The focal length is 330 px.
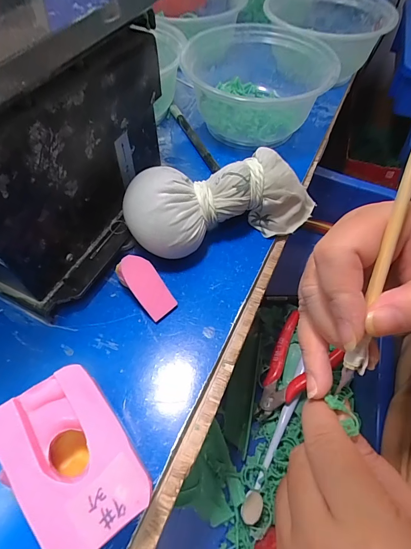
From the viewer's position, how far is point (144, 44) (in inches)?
7.62

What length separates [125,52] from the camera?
183 millimetres

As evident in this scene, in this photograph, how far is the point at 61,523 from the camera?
0.439ft

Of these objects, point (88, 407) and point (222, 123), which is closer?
point (88, 407)

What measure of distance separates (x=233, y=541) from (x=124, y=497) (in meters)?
0.183

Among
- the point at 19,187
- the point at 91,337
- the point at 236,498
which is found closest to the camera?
the point at 19,187

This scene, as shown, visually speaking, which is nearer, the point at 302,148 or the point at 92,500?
the point at 92,500

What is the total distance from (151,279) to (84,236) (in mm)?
55

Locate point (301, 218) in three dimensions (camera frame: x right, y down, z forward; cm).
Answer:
(7.7, -4.5, 26.3)

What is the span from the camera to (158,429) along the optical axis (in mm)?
182

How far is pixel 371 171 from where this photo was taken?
1.938 ft

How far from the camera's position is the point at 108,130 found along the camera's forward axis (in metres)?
0.199

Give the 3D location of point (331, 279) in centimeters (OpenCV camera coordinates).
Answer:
(5.4, 0.2, 14.0)

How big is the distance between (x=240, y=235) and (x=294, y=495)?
170 mm

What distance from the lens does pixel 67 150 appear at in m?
0.173

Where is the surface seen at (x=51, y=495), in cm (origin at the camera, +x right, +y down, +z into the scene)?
(-6.4, 9.2, 13.6)

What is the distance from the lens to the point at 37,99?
15.5 centimetres

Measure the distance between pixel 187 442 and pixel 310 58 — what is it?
1.116 feet

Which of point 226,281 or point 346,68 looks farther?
point 346,68

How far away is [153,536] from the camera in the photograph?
0.524 feet

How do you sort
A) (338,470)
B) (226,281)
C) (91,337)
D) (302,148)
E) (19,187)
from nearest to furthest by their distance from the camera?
1. (338,470)
2. (19,187)
3. (91,337)
4. (226,281)
5. (302,148)

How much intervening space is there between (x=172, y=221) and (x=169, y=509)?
158 millimetres

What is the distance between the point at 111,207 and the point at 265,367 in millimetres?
216
